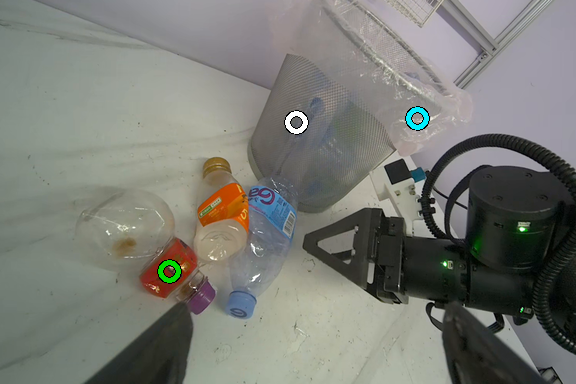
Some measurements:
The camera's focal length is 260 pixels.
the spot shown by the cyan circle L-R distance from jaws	right 124 millimeters
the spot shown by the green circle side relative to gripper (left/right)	left
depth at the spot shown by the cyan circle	322 millimeters
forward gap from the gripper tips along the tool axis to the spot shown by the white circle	308 millimeters
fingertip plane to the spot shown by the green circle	130 millimeters
